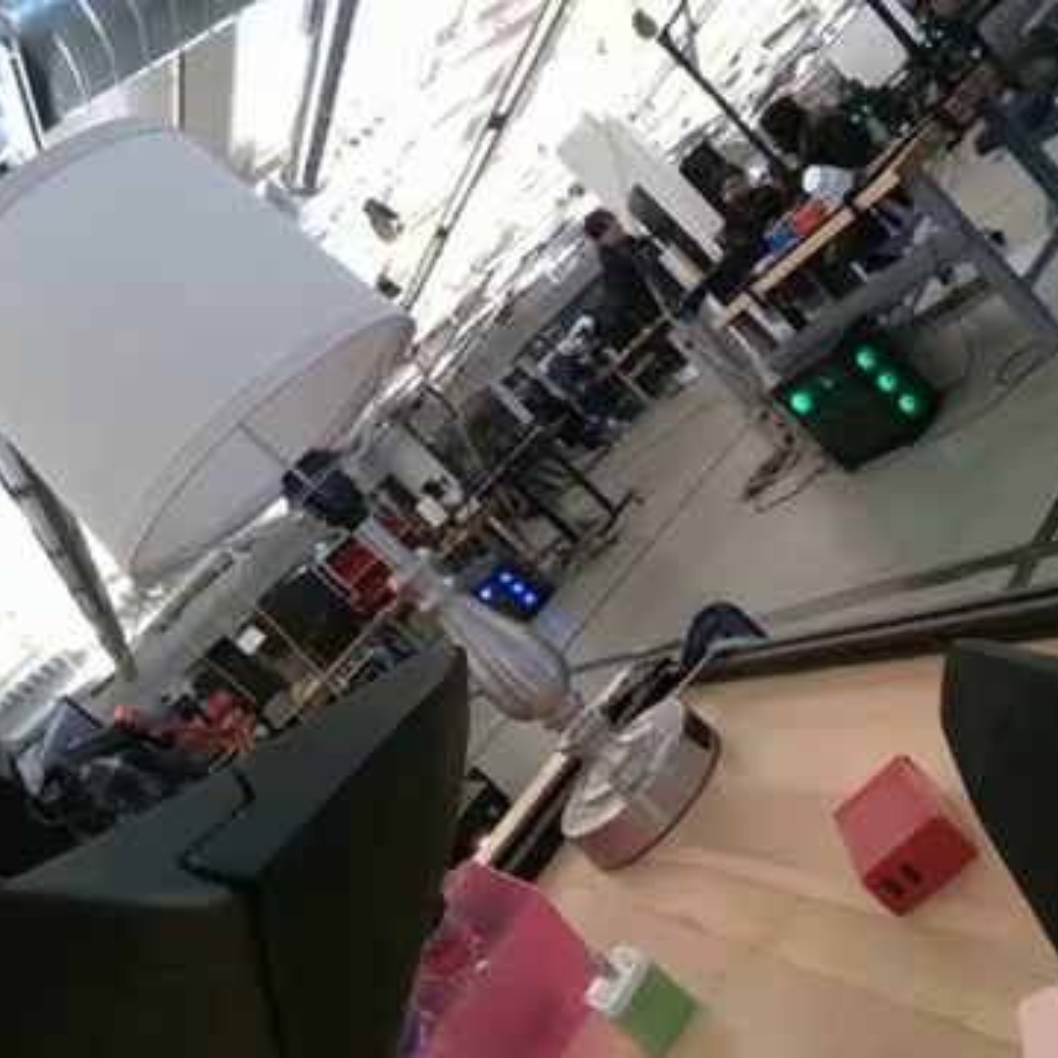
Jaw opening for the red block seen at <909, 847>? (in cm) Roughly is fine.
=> approx. 5 cm
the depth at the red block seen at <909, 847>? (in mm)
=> approx. 393 mm
